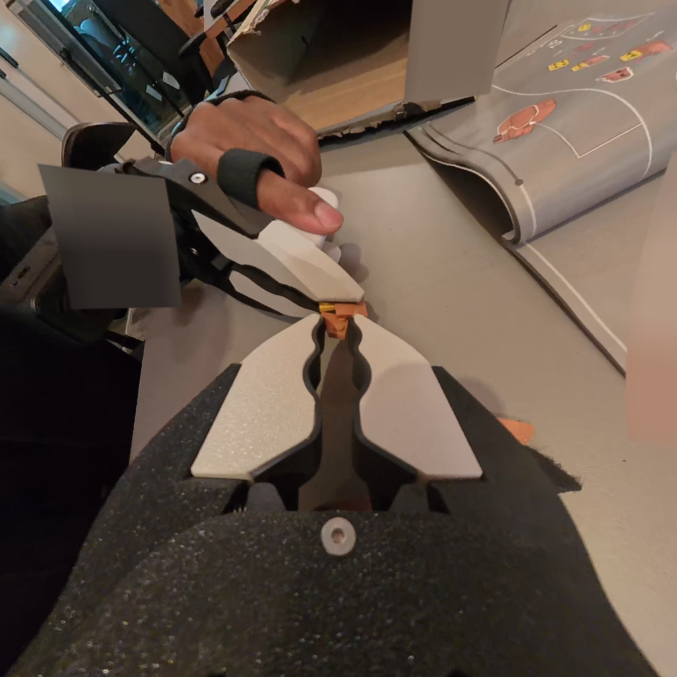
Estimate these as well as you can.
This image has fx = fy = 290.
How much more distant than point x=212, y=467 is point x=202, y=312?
20.7 centimeters
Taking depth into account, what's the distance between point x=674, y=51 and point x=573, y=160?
5.7 centimeters
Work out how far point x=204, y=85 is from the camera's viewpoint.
156.6 centimeters
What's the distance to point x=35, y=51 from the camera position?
239.4 centimeters
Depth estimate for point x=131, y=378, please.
29.0 centimeters
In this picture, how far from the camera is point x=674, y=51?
12.2 centimeters
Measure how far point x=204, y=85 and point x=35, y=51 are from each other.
223.7 centimeters
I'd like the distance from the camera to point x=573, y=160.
12.8 centimeters
